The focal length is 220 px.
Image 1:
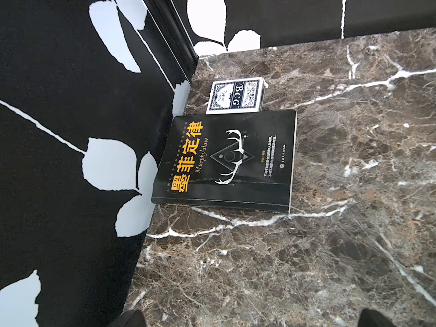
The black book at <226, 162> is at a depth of 0.327 meters.
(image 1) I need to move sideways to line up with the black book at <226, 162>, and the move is 0.033 meters left.
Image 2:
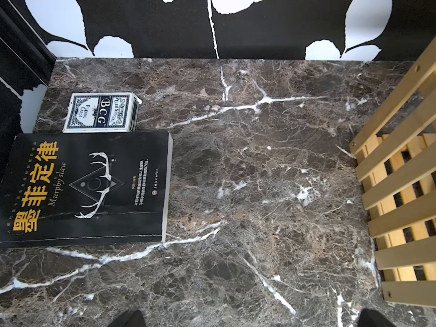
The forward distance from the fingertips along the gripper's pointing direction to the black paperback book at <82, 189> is 0.195 meters.
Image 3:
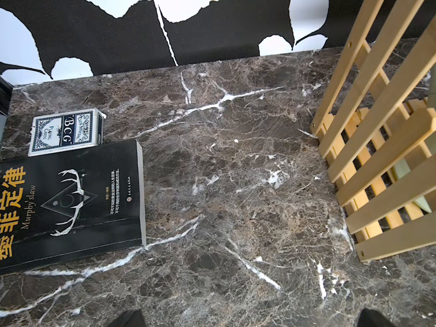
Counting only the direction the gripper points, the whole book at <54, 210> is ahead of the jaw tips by 0.184 meters.
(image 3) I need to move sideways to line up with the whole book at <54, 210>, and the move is 0.252 meters left.
